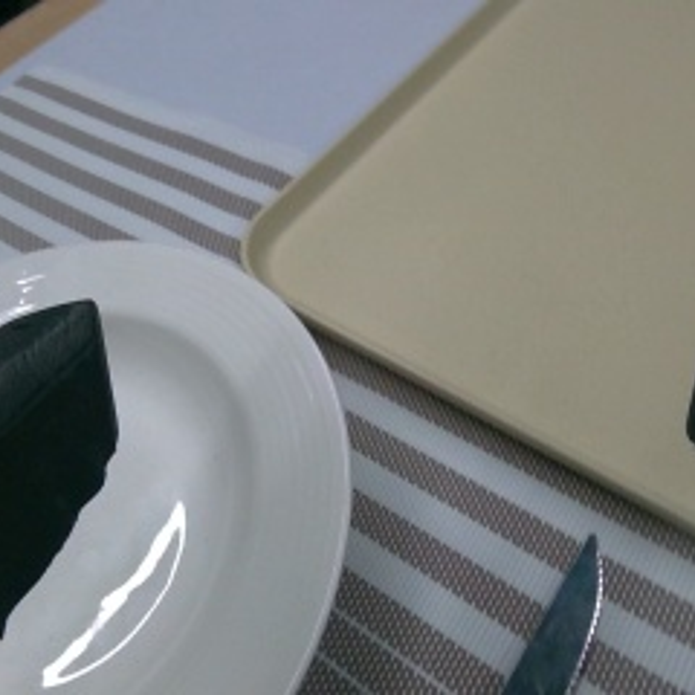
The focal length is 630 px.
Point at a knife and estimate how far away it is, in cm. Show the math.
Pixel: (548, 667)
Endpoints: (548, 614), (588, 636)
Size in the image = √((588 − 548)² + (636 − 614)²) = 46 px
Real size ≈ 1.2 cm
Depth = focal length × real size / size in the image = 630 × 1.2 / 46 = 16.4 cm
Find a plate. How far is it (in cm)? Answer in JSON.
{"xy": [178, 603], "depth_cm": 18.9}
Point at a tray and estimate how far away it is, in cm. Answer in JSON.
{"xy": [629, 160], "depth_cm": 28.0}
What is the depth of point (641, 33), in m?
0.336
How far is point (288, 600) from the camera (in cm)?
16.2
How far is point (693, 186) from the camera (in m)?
0.266
